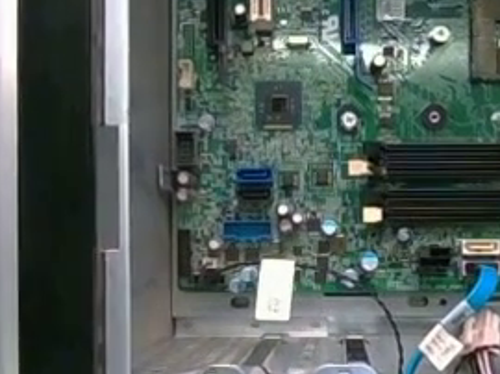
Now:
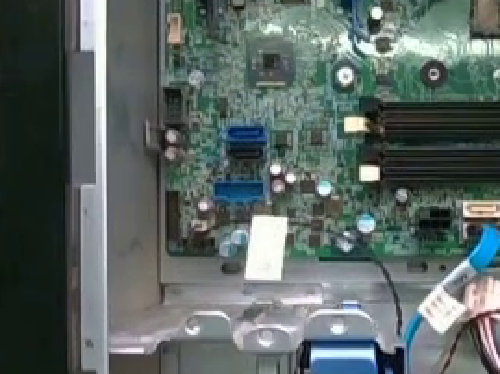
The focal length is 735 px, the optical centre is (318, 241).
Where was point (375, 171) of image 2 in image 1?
[377, 212]
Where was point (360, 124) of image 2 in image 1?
[363, 168]
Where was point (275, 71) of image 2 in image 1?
[282, 114]
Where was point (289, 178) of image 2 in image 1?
[296, 218]
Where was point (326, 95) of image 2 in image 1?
[331, 137]
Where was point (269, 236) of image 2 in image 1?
[278, 278]
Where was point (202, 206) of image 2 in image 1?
[213, 244]
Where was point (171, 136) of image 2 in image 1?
[183, 177]
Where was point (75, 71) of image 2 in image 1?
[100, 144]
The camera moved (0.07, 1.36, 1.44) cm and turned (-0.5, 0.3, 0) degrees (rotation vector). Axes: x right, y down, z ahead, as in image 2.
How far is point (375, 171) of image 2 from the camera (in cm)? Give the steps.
Match in image 1: (377, 212)
Lens distortion: small
Without the rotation = (377, 212) rotated by (0.5, -0.3, 0) degrees = (373, 206)
Shift in y = 206 - 171 = 35 px
Pixels from centre = 206 - 241 = -35 px
Depth = (focal length * move down - pixels from centre * move ahead) / shift = (735 * 1.36 - (-35) * 1.44) / 35 = (999.6 - (-50.4)) / 35 = 1050 / 35 = 30.0 cm
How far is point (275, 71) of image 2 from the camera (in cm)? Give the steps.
Match in image 1: (282, 114)
Lens distortion: small
Without the rotation = (282, 114) rotated by (0.5, -0.3, 0) degrees = (278, 107)
Shift in y = 107 - 71 = 36 px
Pixels from centre = 107 - 241 = -134 px
Depth = (focal length * move down - pixels from centre * move ahead) / shift = (735 * 1.36 - (-134) * 1.44) / 36 = (999.6 - (-192.96)) / 36 = 1192.56 / 36 = 33.1 cm
